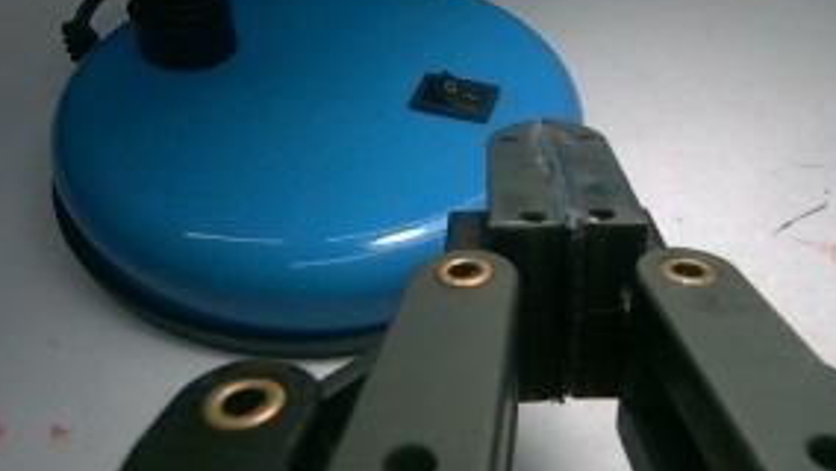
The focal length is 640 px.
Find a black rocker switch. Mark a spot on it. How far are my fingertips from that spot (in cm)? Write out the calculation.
Where the fingertips would meet: pixel (534, 190), depth ≈ 10.8 cm
Black rocker switch: pixel (454, 95), depth ≈ 16.7 cm
Forward = object depth − fingertip depth = 16.7 − 10.8 = 5.9 cm
Right of the fingertips ≈ -1.8 cm
Down from the fingertips ≈ -2.7 cm
Total distance = √(forward² + right² + down²) = √(5.9² + (-1.8)² + (-2.7)²) = 6.7 cm
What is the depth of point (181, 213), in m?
0.135
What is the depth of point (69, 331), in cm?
13.9
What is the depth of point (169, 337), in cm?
14.1
